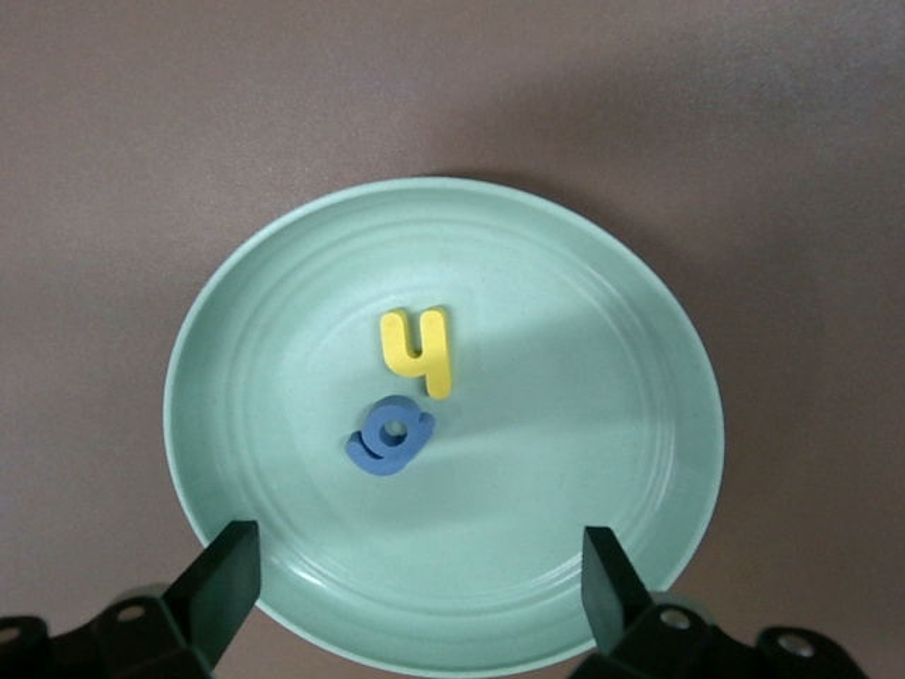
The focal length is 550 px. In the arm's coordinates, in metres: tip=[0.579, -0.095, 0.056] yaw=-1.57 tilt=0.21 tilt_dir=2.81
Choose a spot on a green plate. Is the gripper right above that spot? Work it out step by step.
Green plate: pixel (434, 569)
Going straight down, the gripper lands at: (441, 458)
Error right in the picture ~ -0.005 m
Error up in the picture ~ -0.054 m
Picture right, in the arm's axes = (cos(yaw), sin(yaw)) = (cos(-1.57), sin(-1.57)) = (0.001, -1.000)
Picture up, in the arm's axes = (-sin(yaw), cos(yaw)) = (1.000, 0.001)
Move = error right * picture right + error up * picture up = -0.005 * (0.001, -1.000) + (-0.054) * (1.000, 0.001) = (-0.054, 0.005) m
Target = tip + move = (0.579, -0.095) + (-0.054, 0.005) = (0.525, -0.090) m
Length of the move = sqrt((-0.054)**2 + 0.005**2) = 0.054 m
Lined up (within 0.02 m)? 0.054 >= 0.02, so no
